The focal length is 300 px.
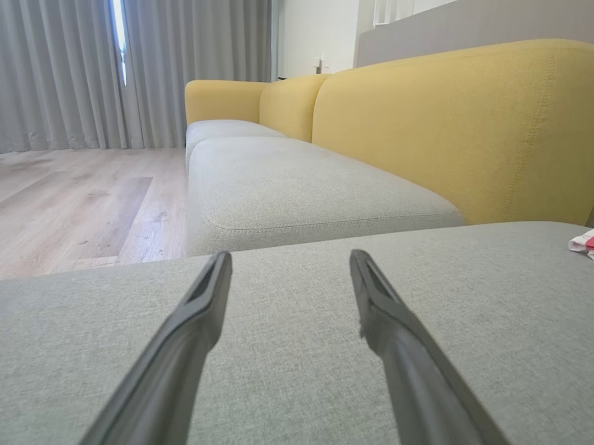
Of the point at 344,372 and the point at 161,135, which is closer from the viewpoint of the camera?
the point at 344,372

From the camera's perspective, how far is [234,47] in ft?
10.460

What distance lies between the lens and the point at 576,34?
2.421ft

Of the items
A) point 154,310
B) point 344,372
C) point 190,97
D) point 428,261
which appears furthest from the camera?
point 190,97

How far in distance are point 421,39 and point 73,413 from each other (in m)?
1.523

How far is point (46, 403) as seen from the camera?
0.139 m

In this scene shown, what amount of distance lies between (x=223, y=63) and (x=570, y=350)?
11.881 feet

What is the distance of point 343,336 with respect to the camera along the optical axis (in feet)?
0.632

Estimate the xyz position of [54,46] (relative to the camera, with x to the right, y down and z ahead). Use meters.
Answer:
(-2.231, -1.626, 2.687)

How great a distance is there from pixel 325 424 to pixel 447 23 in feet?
4.570

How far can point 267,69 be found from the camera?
3376mm

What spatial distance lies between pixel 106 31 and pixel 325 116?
2694 millimetres

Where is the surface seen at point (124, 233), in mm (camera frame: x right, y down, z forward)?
(-719, 45, 1232)

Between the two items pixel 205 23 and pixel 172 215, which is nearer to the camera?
pixel 172 215

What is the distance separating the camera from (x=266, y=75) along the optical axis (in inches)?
133.41

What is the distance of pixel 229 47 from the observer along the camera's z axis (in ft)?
10.423

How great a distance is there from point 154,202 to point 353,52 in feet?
4.505

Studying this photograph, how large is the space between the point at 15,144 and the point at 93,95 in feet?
2.956

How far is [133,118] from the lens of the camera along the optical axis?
3.095 metres

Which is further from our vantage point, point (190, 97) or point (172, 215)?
point (190, 97)

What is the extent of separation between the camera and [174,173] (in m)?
2.201

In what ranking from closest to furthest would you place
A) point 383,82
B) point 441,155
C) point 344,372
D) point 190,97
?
point 344,372, point 441,155, point 383,82, point 190,97

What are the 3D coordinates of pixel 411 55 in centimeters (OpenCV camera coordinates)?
(48.2, -70.6, 130.5)
